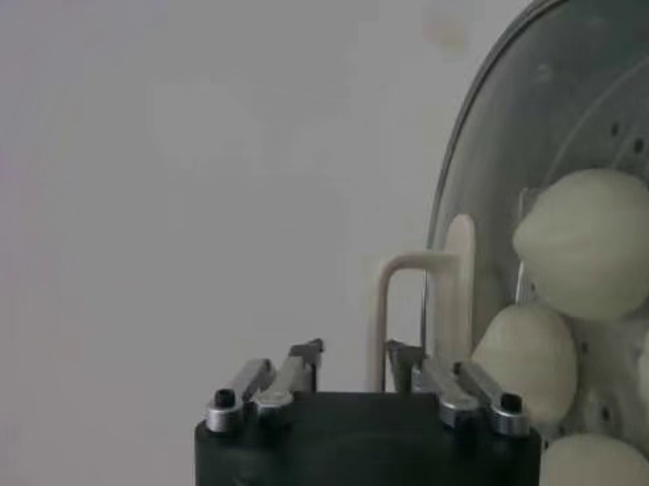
Please tell me the depth of the spot at pixel (x=95, y=394) as seen from the camera. In mm, please. Number only.
=> 512
Compute the depth of the spot at pixel (x=323, y=124) in camera coordinates. In mm, please. Number only.
=> 536
What is the direct line distance between the spot at pixel (x=60, y=398) and the spot at pixel (x=140, y=441) (mm)? Number only.
=> 107
For this image, determine the depth of the spot at pixel (x=60, y=398). In mm, please. Number only.
=> 512
